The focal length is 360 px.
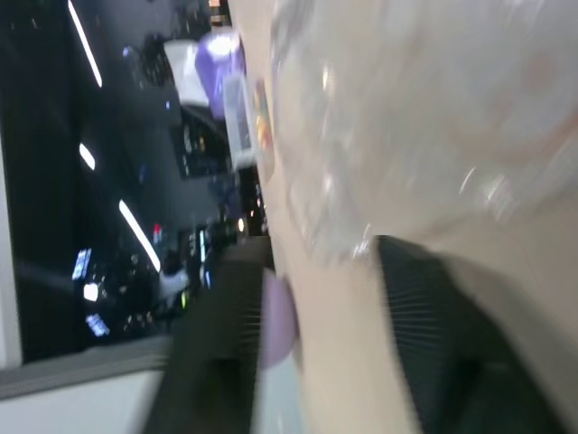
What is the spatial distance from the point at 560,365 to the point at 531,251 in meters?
0.023

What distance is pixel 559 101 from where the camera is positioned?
0.065 m

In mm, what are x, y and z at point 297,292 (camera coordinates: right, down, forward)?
(9, 74, 365)

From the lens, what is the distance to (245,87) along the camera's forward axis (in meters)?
0.422

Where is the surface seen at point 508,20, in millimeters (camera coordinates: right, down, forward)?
(45, -41, 73)

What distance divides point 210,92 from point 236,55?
7.6 cm

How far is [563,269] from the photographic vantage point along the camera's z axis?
6.9cm

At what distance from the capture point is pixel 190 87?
0.609 m

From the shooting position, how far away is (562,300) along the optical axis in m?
0.069

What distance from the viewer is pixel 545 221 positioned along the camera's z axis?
7.1 cm

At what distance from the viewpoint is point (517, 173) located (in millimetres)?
75

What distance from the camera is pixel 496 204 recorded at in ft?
0.262

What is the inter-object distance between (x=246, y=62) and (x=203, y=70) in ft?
0.272

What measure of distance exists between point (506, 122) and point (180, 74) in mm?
611

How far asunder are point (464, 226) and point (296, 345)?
363 millimetres

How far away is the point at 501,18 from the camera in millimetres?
74

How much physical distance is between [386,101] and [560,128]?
62 mm

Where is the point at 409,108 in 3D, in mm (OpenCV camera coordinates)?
(37, -34, 108)
